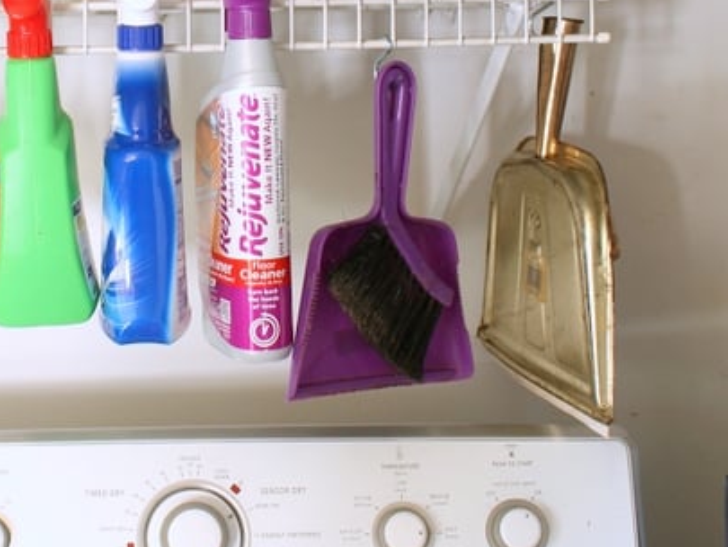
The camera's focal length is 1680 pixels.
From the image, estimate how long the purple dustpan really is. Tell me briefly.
Around 0.8 feet long.
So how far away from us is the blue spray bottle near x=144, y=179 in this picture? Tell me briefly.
The depth is 4.1 feet.
